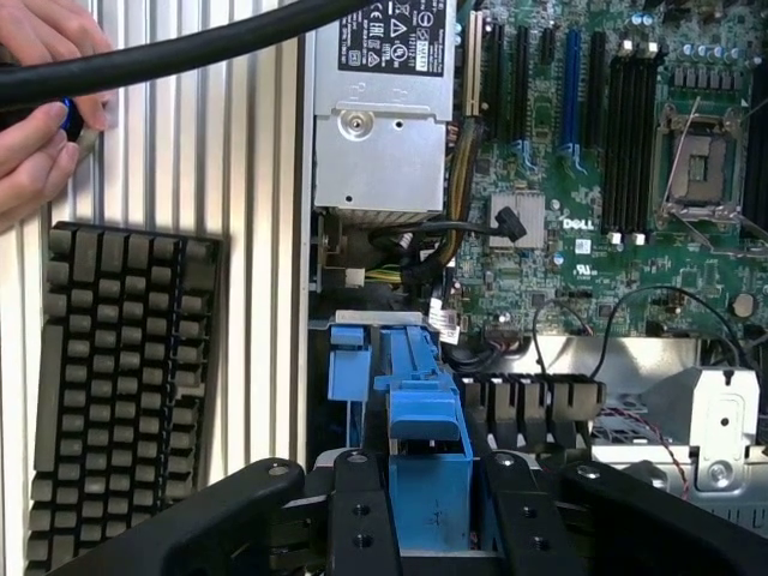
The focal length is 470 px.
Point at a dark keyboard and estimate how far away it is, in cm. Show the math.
Position in the image: (120, 397)
Edges: (38, 398), (202, 409)
Apparent size = √((202 − 38)² + (409 − 398)²) = 164 px
Actual size ≈ 12.2 cm
Distance = focal length × actual size ÷ apparent size = 470 × 12.2 ÷ 164 = 35.0 cm
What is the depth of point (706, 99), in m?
0.390
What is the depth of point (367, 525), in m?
0.082
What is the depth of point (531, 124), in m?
0.381
